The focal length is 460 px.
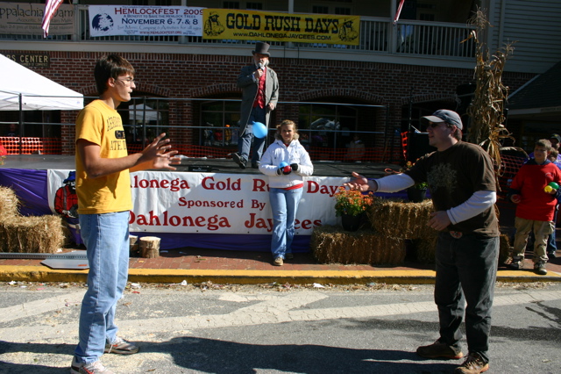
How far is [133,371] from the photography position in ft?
10.7

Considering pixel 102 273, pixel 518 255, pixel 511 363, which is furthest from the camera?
pixel 518 255

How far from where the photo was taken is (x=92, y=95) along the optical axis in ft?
46.3

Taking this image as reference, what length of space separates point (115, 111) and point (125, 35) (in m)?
12.1

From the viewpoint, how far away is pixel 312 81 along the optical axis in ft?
47.1

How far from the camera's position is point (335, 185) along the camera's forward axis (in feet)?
22.1

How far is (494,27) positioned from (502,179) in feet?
19.0

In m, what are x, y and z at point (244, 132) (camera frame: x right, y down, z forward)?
(-0.57, -0.88, 7.45)

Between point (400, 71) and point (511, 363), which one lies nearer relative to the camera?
point (511, 363)

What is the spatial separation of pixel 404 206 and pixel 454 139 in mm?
2799

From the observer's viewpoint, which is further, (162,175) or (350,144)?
(350,144)

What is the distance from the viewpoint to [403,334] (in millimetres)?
4137

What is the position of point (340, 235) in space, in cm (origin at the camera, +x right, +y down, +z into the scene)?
(81, 65, 623)

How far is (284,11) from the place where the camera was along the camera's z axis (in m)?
14.7

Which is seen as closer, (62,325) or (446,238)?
(446,238)

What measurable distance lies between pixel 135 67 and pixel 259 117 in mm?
8076

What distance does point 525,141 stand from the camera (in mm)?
15352

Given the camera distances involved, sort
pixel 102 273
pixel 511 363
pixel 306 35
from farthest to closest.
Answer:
pixel 306 35 > pixel 511 363 > pixel 102 273

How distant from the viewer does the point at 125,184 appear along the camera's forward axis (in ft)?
10.5

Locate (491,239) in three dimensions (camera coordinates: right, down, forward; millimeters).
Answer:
(1510, 374, 3316)

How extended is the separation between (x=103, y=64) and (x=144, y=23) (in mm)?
11680

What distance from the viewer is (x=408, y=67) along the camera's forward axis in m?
14.7

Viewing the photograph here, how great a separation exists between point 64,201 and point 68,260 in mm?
1071
